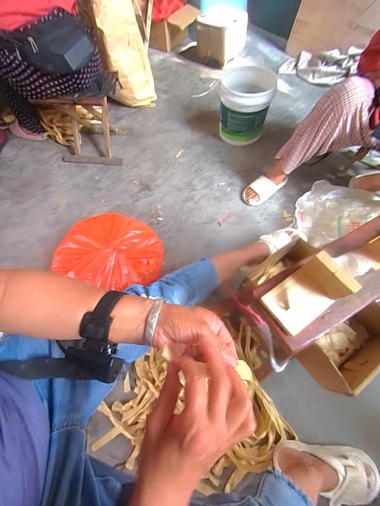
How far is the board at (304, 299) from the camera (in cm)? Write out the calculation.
Endpoints: (277, 321), (344, 269)
Actual size: about 13.5 cm
Size in pixels = sqrt((344 - 277)^2 + (321 - 269)^2) = 85 px
Focal length: about 220 px
Distance = focal length * actual size / size in pixels = 220 * 13.5 / 85 = 34.9 cm
